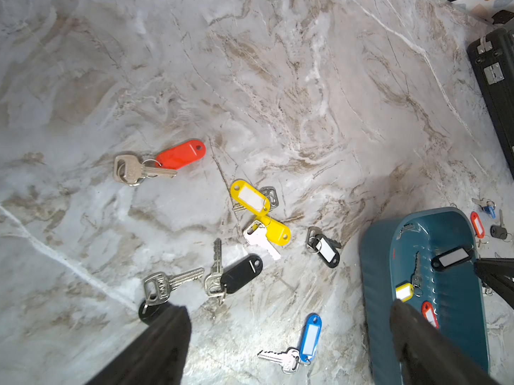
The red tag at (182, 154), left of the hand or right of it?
left

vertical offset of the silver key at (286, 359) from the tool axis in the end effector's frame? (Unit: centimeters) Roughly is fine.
down 20

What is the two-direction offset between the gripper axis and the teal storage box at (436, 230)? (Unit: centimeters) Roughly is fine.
right 22, down 14

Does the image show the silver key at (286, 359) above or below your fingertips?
below

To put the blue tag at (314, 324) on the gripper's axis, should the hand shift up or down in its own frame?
down

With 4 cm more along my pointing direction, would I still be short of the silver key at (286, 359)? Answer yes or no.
yes

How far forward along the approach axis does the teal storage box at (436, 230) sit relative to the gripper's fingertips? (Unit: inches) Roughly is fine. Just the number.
9

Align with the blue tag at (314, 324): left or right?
right

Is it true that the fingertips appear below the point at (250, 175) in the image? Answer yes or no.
yes

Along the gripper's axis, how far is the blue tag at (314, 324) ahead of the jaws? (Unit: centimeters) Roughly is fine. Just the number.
12

